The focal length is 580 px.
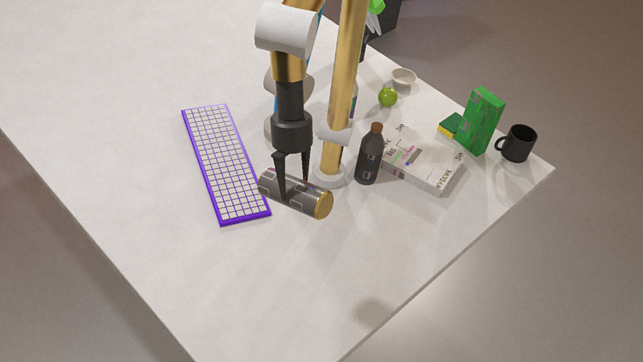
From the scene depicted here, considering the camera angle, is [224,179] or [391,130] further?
[391,130]

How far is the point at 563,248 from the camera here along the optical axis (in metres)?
2.487

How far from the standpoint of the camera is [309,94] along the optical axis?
1542mm

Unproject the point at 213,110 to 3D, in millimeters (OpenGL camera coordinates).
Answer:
(-310, 203, -1665)

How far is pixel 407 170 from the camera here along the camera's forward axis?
156.0cm

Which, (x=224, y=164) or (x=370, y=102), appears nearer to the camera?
(x=224, y=164)

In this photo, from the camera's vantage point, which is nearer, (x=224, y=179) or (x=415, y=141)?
(x=224, y=179)

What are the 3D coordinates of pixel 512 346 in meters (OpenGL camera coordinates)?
(0.705, -0.610, -2.138)

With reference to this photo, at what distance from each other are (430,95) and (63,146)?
109.2 cm

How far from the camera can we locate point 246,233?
1397 millimetres

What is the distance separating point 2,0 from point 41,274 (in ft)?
3.174

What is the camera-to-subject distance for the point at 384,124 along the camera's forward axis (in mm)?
1678

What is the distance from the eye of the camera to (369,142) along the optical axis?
4.760ft

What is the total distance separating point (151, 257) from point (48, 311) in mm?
952

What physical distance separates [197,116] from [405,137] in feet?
1.937

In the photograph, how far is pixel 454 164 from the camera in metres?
1.597

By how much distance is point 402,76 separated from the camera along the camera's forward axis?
189.5 cm
